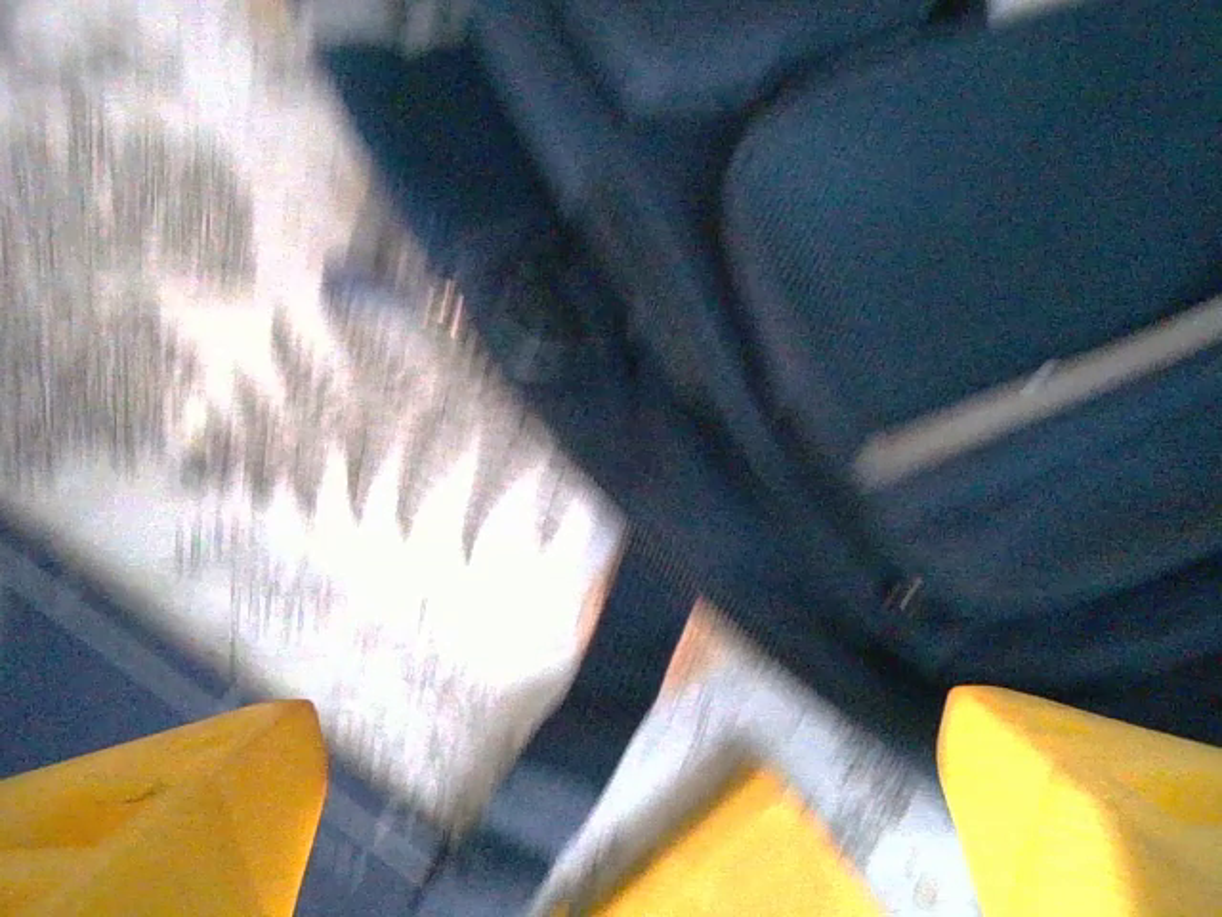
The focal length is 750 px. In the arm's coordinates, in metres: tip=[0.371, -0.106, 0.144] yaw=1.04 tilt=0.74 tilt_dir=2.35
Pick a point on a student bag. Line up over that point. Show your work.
Student bag: at (955, 287)
Going straight down, the gripper lands at: (529, 690)
Offset right in the image ≈ 0.106 m
Offset up in the image ≈ 0.104 m
Image right, in the arm's axes = (cos(yaw), sin(yaw)) = (cos(1.04), sin(1.04)) = (0.506, 0.862)
Image up, in the arm's axes = (-sin(yaw), cos(yaw)) = (-0.862, 0.506)
Move = offset right × image right + offset up × image up = 0.106 × (0.506, 0.862) + 0.104 × (-0.862, 0.506) = (-0.036, 0.144) m
Goal = tip + move = (0.371, -0.106) + (-0.036, 0.144) = (0.335, 0.038) m
Length of the move = √((-0.036)² + 0.144²) = 0.148 m
Lined up to begin with (within 0.02 m)? 0.148 ≥ 0.02, so no
